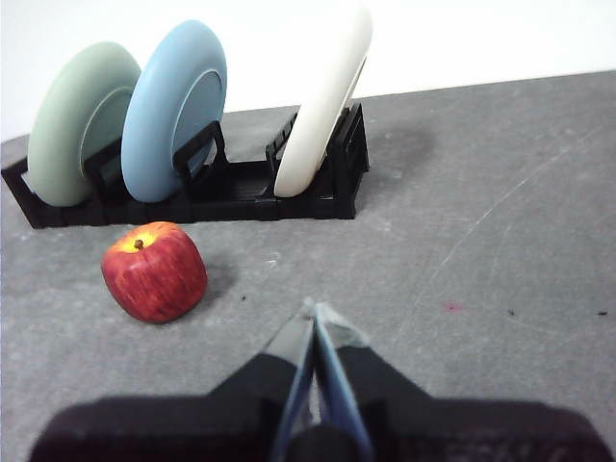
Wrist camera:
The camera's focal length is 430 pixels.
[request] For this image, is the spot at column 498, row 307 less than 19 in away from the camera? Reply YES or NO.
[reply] YES
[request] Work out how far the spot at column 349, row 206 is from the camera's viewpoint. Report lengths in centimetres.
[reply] 41.6 cm
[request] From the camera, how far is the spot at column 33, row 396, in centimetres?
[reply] 29.8 cm
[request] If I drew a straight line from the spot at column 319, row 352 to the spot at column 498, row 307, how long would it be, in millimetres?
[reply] 218 mm
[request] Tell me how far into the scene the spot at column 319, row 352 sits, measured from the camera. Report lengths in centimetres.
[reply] 11.1 cm
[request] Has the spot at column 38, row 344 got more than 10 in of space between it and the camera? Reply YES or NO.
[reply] YES
